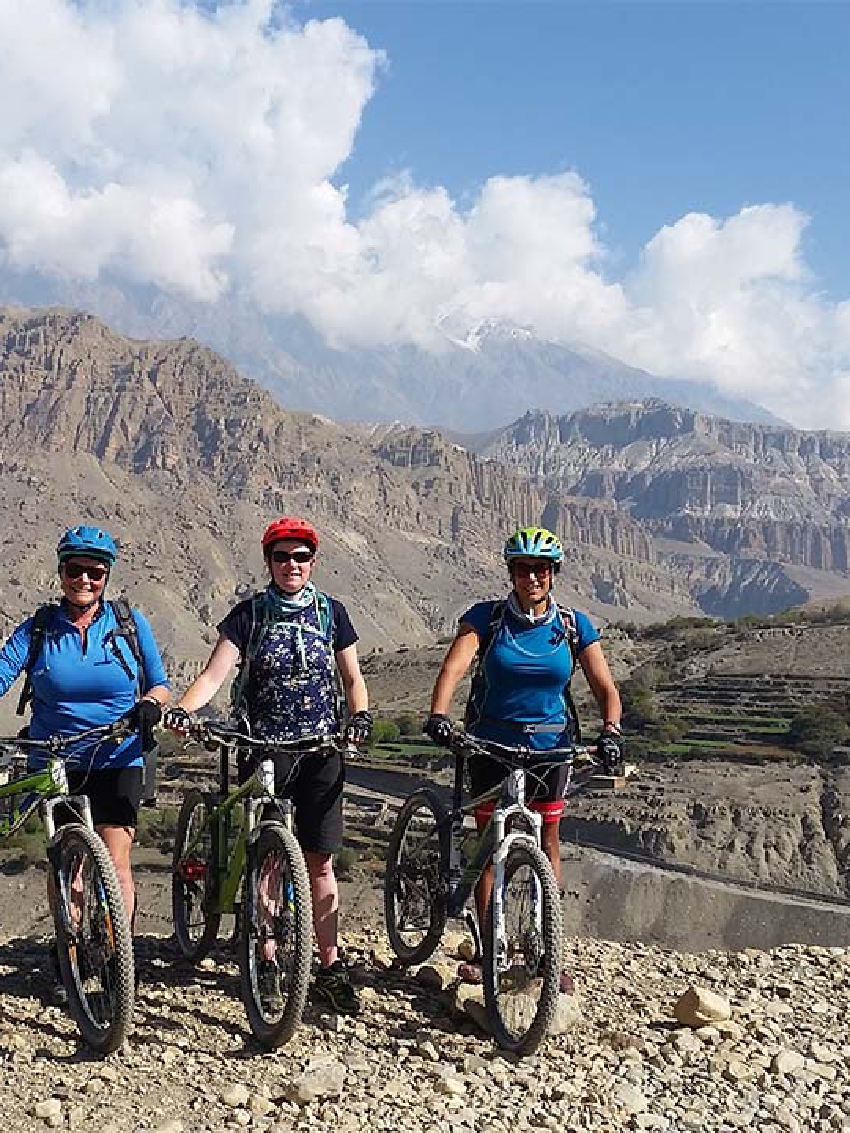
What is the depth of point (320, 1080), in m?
5.641
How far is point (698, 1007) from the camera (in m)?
6.895
